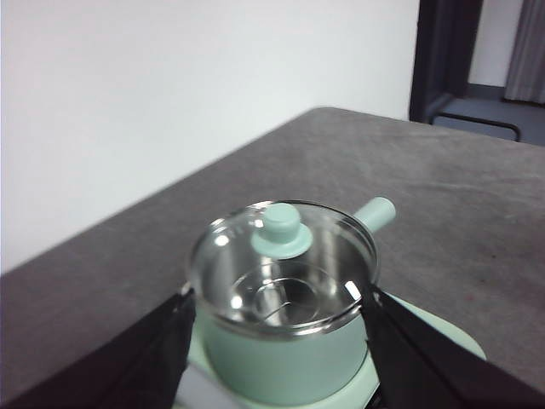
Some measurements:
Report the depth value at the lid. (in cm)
The depth is 30.0 cm.

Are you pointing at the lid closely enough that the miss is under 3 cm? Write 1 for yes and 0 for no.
0

